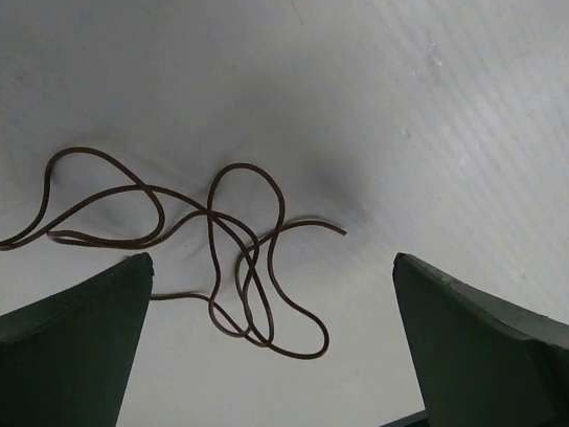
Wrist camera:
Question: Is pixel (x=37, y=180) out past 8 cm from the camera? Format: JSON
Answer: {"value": true}

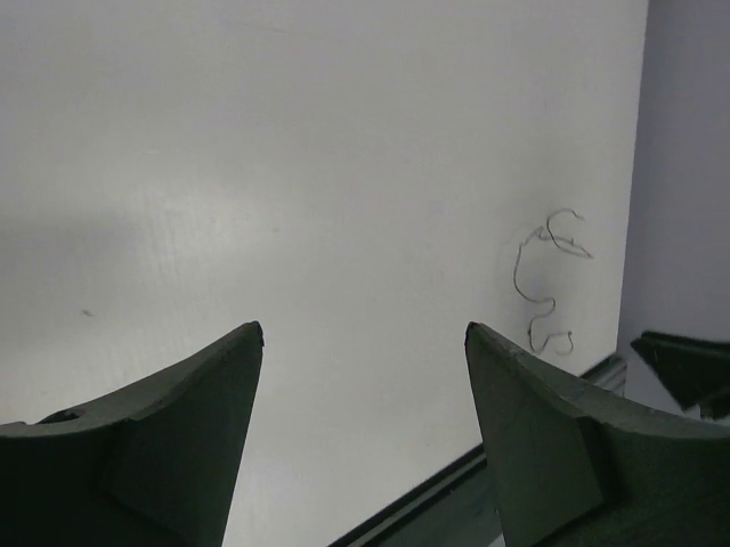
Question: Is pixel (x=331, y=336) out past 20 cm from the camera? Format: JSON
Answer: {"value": true}

